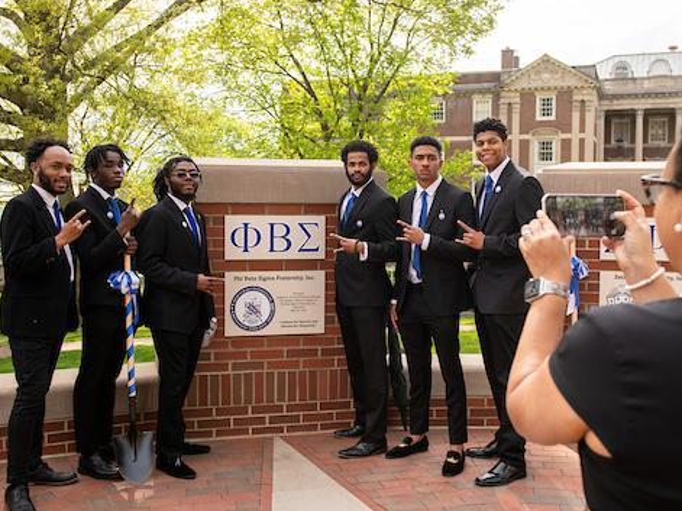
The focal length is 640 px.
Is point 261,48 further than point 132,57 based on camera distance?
Yes

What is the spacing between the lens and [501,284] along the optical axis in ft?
14.4

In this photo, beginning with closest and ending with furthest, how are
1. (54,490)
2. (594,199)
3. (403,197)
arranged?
(594,199) < (54,490) < (403,197)

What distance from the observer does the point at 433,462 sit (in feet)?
15.1

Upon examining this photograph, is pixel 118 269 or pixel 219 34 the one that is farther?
pixel 219 34

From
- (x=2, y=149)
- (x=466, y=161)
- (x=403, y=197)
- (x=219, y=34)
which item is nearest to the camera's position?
(x=403, y=197)

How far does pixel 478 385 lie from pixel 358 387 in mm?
1000

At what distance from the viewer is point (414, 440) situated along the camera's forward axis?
4.78 meters

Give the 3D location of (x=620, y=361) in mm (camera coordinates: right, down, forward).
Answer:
(530, 200, 1224)

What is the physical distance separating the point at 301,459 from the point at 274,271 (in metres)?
1.46

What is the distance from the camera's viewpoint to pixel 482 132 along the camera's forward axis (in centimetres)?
459

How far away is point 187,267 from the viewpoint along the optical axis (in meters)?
4.57

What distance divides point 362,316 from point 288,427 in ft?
3.94

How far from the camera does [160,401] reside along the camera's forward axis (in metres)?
4.52

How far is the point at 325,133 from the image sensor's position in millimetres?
18470

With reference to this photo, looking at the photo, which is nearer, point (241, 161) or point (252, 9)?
point (241, 161)

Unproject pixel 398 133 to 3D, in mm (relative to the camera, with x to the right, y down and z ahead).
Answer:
(1632, -3430, 18094)

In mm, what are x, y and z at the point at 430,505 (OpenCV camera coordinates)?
(539, 1503, 3884)

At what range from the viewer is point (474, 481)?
4262mm

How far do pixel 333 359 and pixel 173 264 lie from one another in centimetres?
160

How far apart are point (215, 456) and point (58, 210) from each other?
207 cm

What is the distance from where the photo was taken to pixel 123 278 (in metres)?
4.27

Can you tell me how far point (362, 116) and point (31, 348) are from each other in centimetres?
1527
